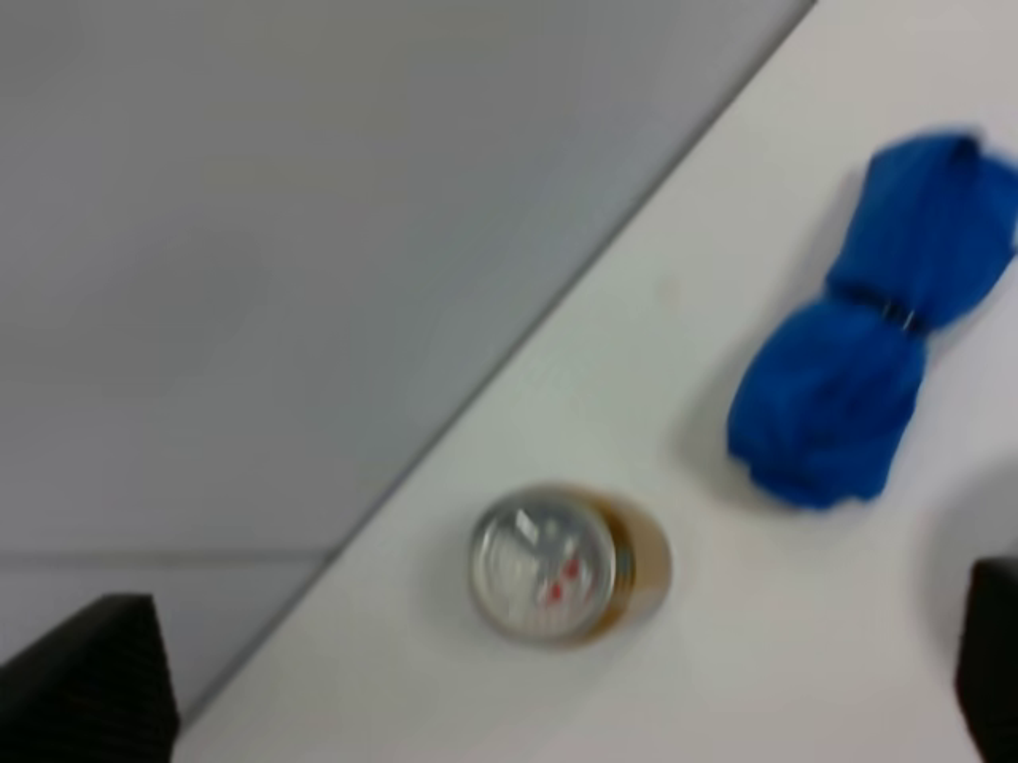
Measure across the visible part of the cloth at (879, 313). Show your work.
True size ≈ 15.1 cm
Opposite edges: (777, 495), (977, 141)
Size in the image = √((977 − 777)² + (495 − 141)²) = 407 px
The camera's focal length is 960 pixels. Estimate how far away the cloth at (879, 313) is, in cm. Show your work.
Distance from the camera = focal length × true size ÷ size in the image = 960 × 15.1 ÷ 407 = 35.6 cm
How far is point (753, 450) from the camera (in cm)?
37.3
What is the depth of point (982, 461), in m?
0.368
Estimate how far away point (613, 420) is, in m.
0.416
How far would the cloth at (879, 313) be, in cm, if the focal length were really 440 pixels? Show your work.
Distance from the camera = focal length × true size ÷ size in the image = 440 × 15.1 ÷ 407 = 16.3 cm
